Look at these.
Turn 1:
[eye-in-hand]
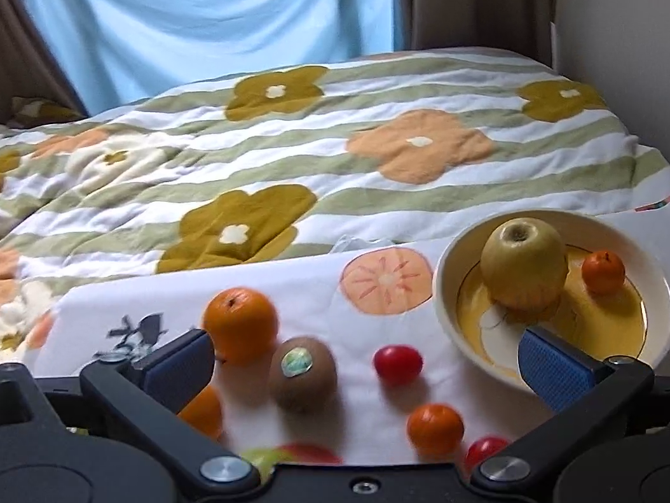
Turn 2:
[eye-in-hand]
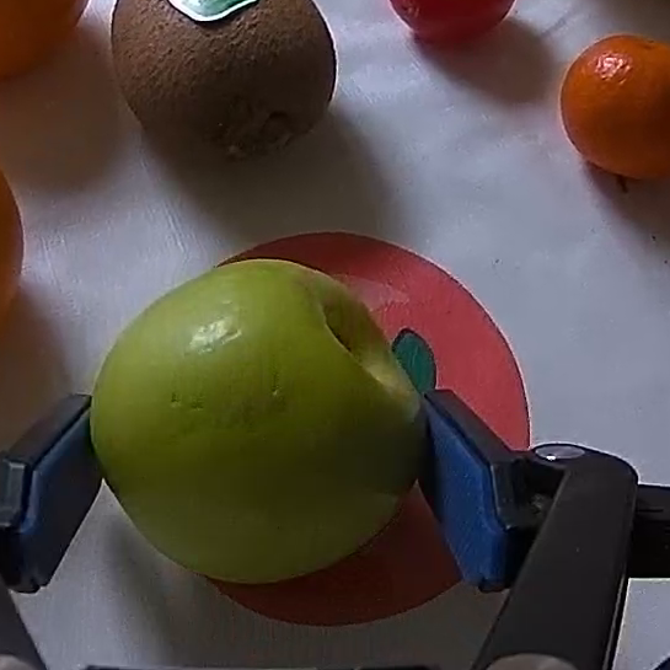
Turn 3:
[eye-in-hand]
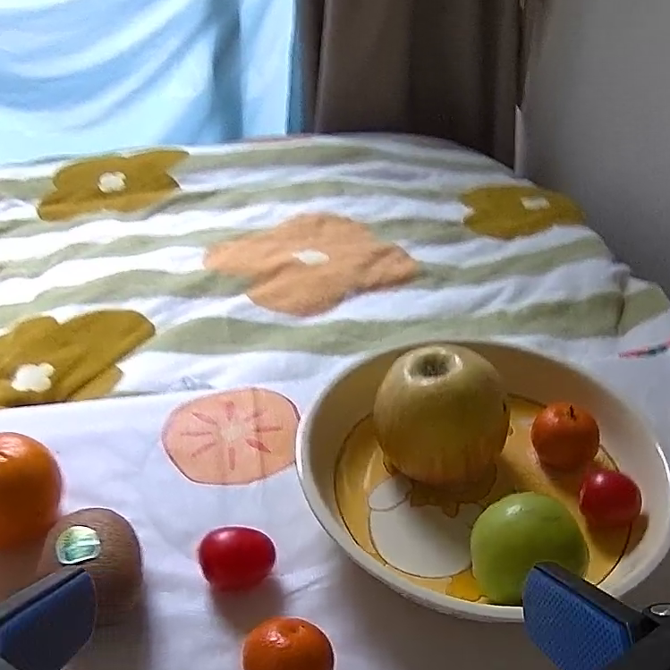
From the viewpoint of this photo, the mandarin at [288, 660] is 25.0 cm away.
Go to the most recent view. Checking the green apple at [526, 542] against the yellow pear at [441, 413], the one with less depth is the green apple.
